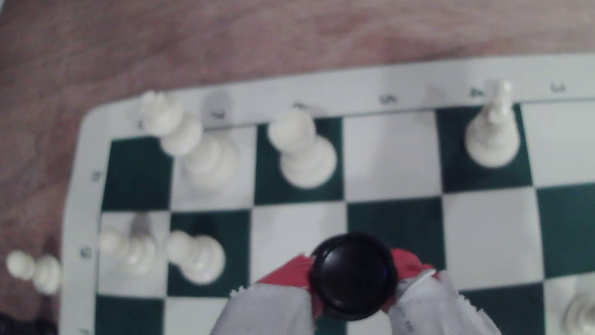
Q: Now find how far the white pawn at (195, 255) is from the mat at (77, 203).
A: about 8.2 cm
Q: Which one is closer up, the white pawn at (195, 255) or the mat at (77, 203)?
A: the white pawn
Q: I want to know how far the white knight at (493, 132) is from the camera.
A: about 18.3 cm
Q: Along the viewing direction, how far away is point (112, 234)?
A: about 19.1 cm
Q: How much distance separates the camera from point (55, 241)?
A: about 23.1 cm
